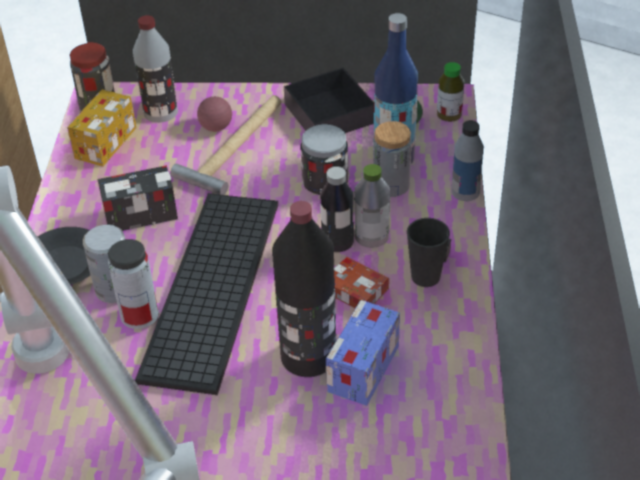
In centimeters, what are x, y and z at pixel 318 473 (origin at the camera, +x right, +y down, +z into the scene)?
(-0.2, 33.1, 157.0)

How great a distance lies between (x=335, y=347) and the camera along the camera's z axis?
1632 millimetres

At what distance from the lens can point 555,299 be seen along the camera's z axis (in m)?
1.687

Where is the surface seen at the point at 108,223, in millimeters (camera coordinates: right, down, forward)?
(-367, -29, 1920)

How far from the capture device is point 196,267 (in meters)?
1.848

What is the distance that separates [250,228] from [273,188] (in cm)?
12.8

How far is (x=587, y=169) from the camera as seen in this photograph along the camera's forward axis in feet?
4.732

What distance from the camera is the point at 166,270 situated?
1869mm

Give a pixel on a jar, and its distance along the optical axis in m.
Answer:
[393, 155], 1.912 m

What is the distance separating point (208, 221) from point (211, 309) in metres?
0.209

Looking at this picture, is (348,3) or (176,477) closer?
(176,477)

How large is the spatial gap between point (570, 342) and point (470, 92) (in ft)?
2.579

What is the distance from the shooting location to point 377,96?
1.949 meters

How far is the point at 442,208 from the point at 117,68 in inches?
34.49

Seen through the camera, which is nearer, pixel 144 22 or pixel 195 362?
pixel 195 362

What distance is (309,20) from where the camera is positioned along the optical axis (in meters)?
2.328

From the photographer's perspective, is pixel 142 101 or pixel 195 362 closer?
pixel 195 362

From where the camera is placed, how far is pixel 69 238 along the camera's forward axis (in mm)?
1916
